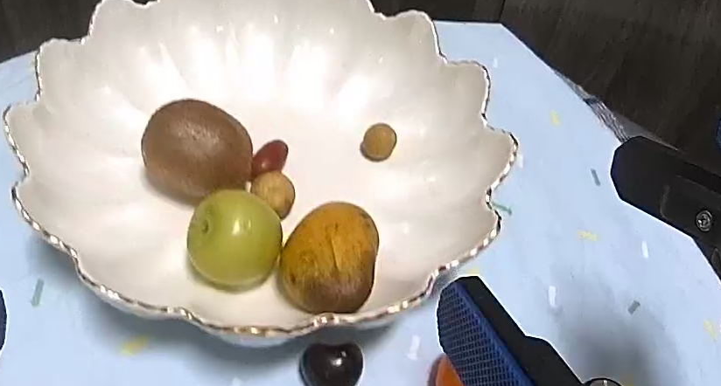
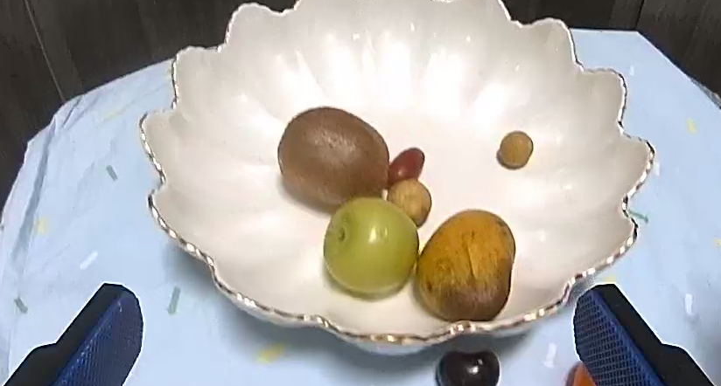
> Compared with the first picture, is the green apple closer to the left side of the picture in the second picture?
no
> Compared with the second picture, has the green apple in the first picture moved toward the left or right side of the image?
left
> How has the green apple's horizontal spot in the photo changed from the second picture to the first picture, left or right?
left
